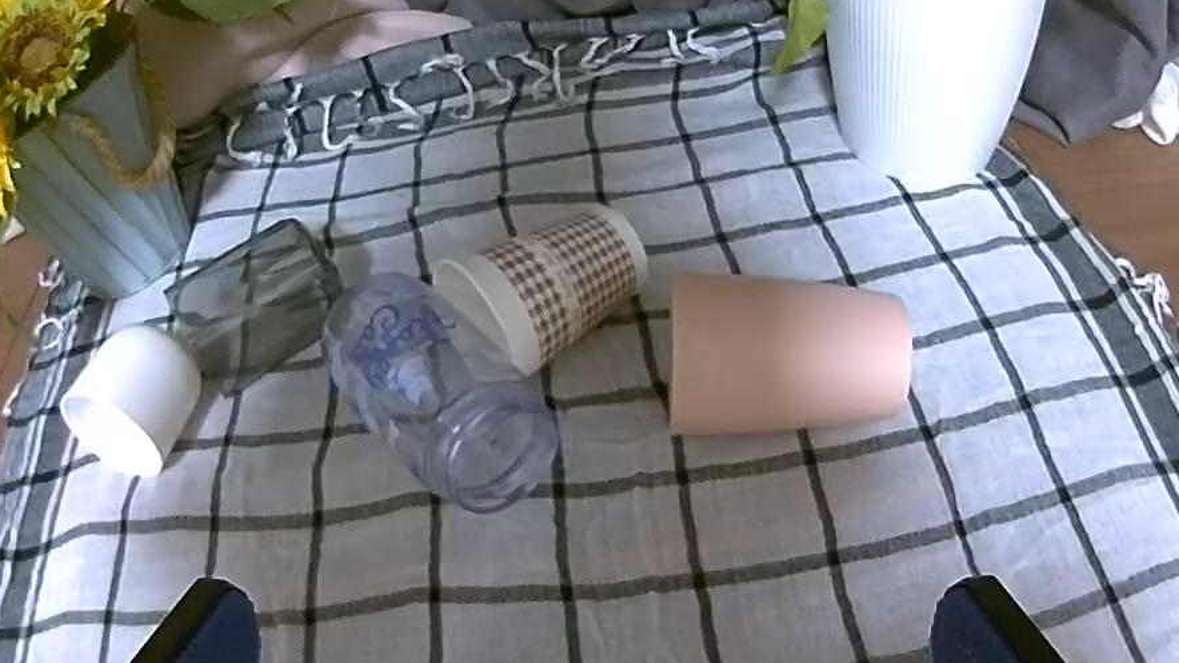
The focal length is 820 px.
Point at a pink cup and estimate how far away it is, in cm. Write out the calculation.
Pixel: (763, 355)
Edge pixels: (790, 282), (790, 430)
Size in the image = 430 - 282 = 148 px
Physical size ≈ 6.6 cm
Depth = focal length × physical size / size in the image = 820 × 6.6 / 148 = 36.6 cm
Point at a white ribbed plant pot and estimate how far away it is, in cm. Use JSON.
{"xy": [926, 48], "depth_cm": 40.8}
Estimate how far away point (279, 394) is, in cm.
44.7
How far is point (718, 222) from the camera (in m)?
0.490
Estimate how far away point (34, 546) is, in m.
0.392
